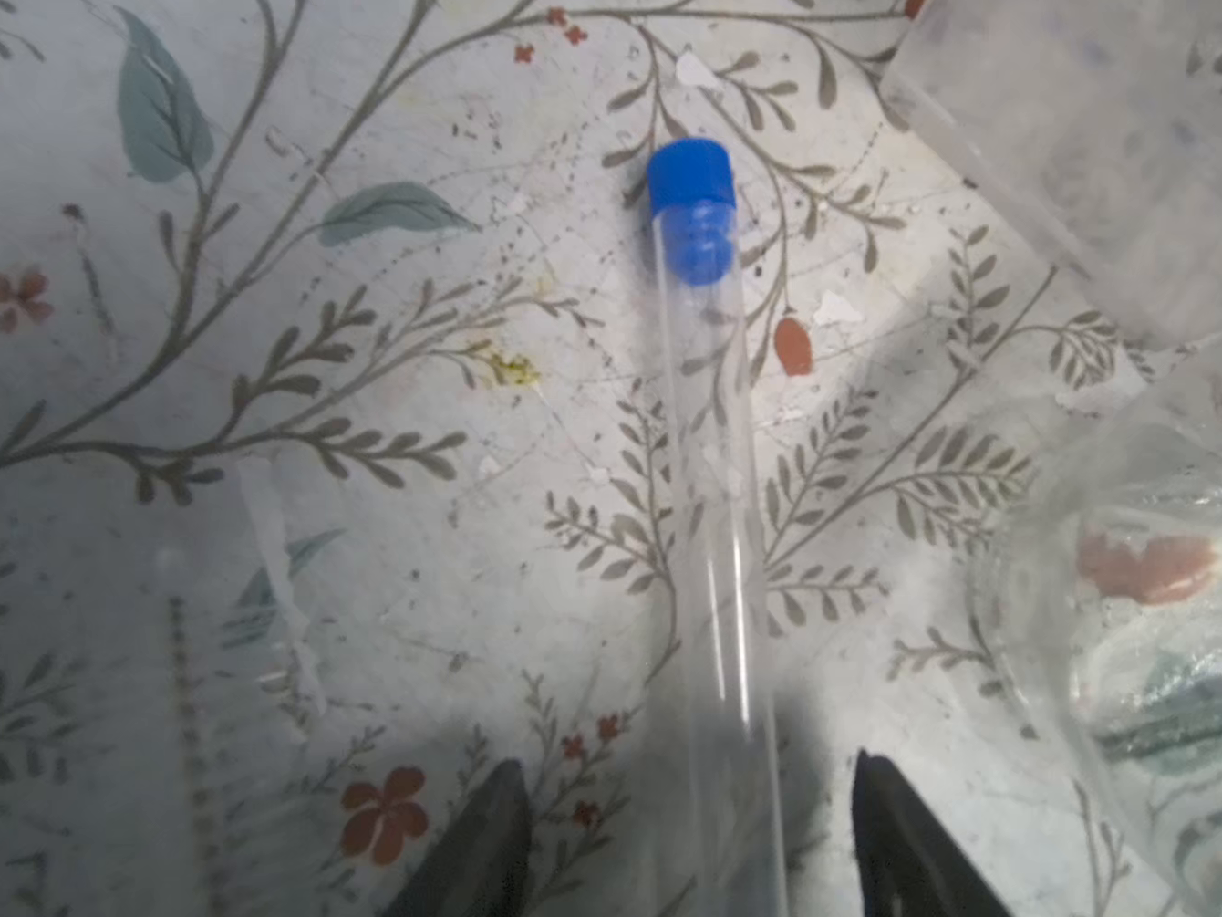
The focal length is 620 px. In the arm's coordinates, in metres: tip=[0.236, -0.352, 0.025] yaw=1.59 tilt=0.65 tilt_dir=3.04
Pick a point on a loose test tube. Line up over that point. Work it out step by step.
Loose test tube: pixel (710, 511)
Where the gripper would land: (679, 774)
Error right in the image ≈ 0.005 m
Error up in the image ≈ 0.042 m
Image right, in the arm's axes = (cos(yaw), sin(yaw)) = (cos(1.59), sin(1.59)) = (-0.019, 1.000)
Image up, in the arm's axes = (-sin(yaw), cos(yaw)) = (-1.000, -0.019)
Move = error right × image right + error up × image up = 0.005 × (-0.019, 1.000) + 0.042 × (-1.000, -0.019) = (-0.042, 0.004) m
Goal = tip + move = (0.236, -0.352) + (-0.042, 0.004) = (0.194, -0.348) m
Distance to move = √((-0.042)² + 0.004²) = 0.042 m
Already lined up (within 0.02 m)? 0.042 ≥ 0.02, so no
